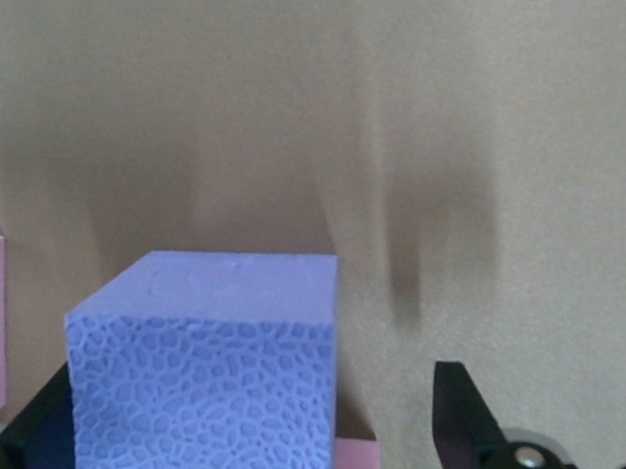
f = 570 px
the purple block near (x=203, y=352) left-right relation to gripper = Left
